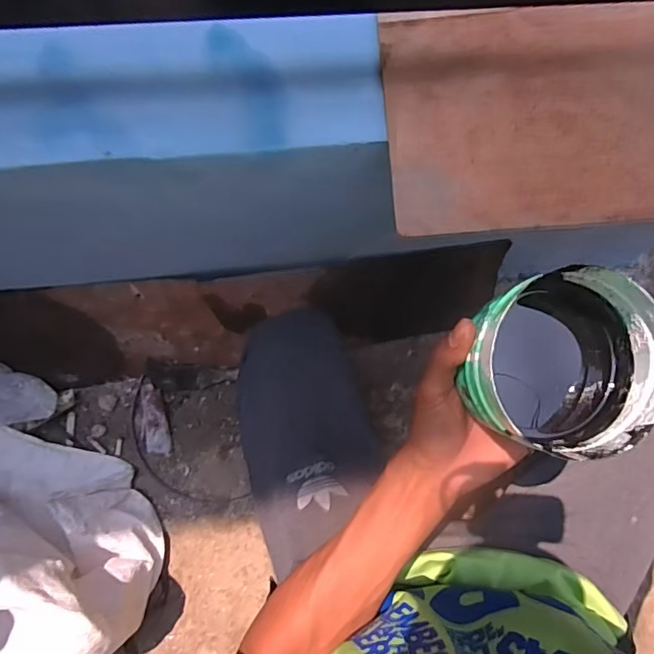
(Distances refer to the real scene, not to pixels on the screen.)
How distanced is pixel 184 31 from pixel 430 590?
484 millimetres

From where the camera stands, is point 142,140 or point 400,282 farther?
point 400,282

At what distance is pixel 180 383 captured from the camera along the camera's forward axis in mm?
822

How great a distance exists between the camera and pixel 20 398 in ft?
2.54

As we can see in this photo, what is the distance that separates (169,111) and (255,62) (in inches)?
2.87

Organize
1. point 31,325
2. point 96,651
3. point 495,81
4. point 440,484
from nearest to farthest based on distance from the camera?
1. point 440,484
2. point 495,81
3. point 96,651
4. point 31,325

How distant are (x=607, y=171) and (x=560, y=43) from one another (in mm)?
102

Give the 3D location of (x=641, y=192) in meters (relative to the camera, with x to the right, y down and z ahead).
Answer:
(0.242, -0.099, 0.379)

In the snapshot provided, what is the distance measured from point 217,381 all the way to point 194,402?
0.05m

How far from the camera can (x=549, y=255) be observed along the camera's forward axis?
67.0 cm

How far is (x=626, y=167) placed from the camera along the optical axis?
0.38 metres

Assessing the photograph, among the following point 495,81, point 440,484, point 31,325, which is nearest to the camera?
point 440,484

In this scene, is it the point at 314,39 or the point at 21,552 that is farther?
the point at 21,552

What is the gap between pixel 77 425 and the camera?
82.9 cm

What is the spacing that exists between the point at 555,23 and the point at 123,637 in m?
0.83

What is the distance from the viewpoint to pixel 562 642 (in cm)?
30.4

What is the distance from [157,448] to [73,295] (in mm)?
253

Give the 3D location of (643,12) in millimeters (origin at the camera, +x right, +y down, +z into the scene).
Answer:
(251, -240, 410)

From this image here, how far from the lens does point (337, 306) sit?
0.70 metres

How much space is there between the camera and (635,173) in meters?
0.38

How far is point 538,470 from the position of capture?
0.55 m

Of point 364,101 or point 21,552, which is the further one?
point 21,552

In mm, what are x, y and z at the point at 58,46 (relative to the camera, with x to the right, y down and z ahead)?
(-180, -188, 414)
